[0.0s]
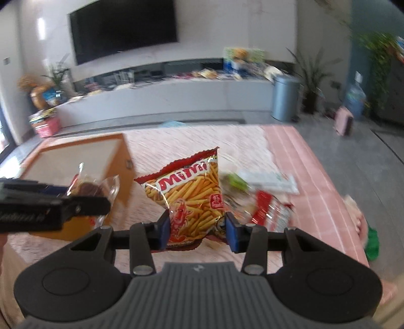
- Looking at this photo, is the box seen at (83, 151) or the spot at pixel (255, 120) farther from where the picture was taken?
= spot at pixel (255, 120)
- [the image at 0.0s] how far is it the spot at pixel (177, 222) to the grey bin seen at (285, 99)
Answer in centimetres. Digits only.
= 161
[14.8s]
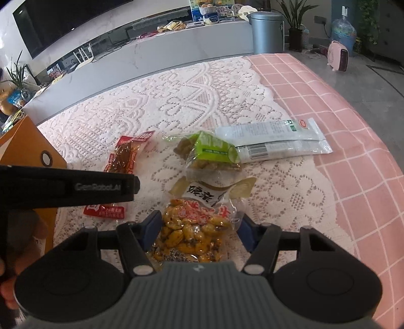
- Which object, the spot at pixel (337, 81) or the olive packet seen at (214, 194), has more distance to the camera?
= spot at pixel (337, 81)
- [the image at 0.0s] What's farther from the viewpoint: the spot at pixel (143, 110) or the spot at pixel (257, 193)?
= spot at pixel (143, 110)
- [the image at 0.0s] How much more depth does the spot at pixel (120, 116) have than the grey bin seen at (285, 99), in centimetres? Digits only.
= 40
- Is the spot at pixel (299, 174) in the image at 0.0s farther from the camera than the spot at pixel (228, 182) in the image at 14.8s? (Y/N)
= Y.
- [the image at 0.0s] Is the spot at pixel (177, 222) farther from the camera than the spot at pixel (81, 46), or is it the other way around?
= spot at pixel (81, 46)
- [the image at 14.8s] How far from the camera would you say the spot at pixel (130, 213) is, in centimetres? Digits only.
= 19
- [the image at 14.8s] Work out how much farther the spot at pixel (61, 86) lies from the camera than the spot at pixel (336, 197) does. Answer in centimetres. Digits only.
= 116
